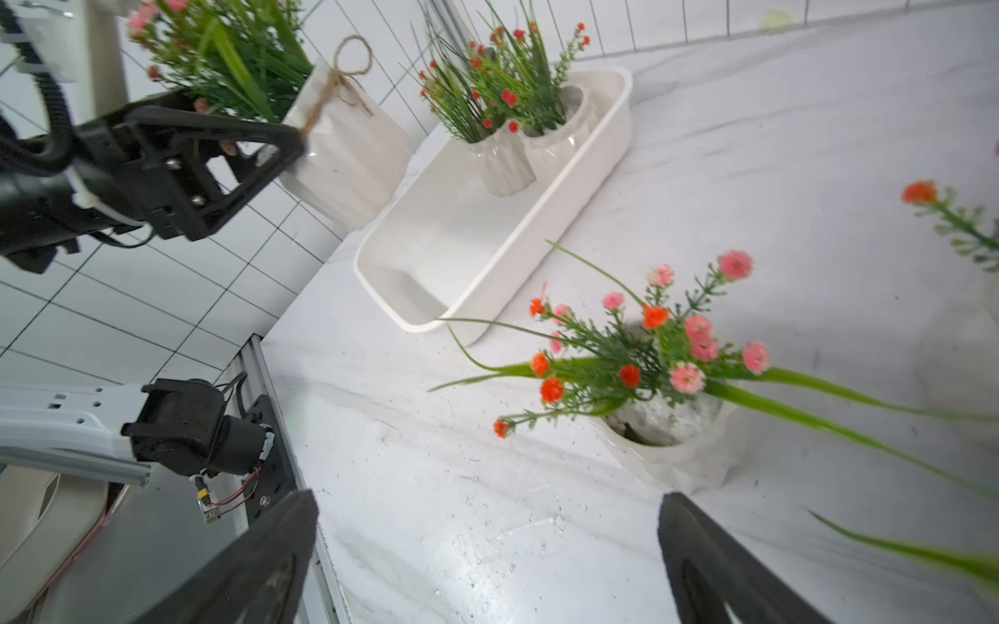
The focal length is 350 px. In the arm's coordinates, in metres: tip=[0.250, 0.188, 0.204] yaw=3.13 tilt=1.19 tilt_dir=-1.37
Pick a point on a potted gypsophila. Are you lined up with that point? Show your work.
Potted gypsophila: pixel (650, 375)
Spot straight below the gripper: (624, 571)
Gap right in the picture ≈ 0.049 m
Gap up in the picture ≈ 0.062 m
Picture right, in the arm's axes = (cos(yaw), sin(yaw)) = (cos(3.13), sin(3.13)) = (-1.000, 0.012)
Picture up, in the arm's axes = (-sin(yaw), cos(yaw)) = (-0.012, -1.000)
Move = gap right × picture right + gap up × picture up = 0.049 × (-1.000, 0.012) + 0.062 × (-0.012, -1.000) = (-0.050, -0.061) m
Goal = tip + move = (0.250, 0.188) + (-0.050, -0.061) = (0.200, 0.127) m
Length of the move = √((-0.050)² + (-0.061)²) = 0.079 m
Lined up (within 0.02 m)? 0.079 ≥ 0.02, so no
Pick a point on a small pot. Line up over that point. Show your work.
Small pot: pixel (549, 148)
Spot straight below the gripper: (624, 571)
Gap right in the picture ≈ 0.017 m, after correcting for the viewing angle (in raw pixels, the point is left of the landing spot)
Gap up in the picture ≈ 0.344 m
Picture right, in the arm's axes = (cos(yaw), sin(yaw)) = (cos(3.13), sin(3.13)) = (-1.000, 0.012)
Picture up, in the arm's axes = (-sin(yaw), cos(yaw)) = (-0.012, -1.000)
Move = gap right × picture right + gap up × picture up = 0.017 × (-1.000, 0.012) + 0.344 × (-0.012, -1.000) = (-0.021, -0.344) m
Goal = tip + move = (0.250, 0.188) + (-0.021, -0.344) = (0.229, -0.156) m
Length of the move = √((-0.021)² + (-0.344)²) = 0.345 m
Lined up to begin with (within 0.02 m)? 0.345 ≥ 0.02, so no
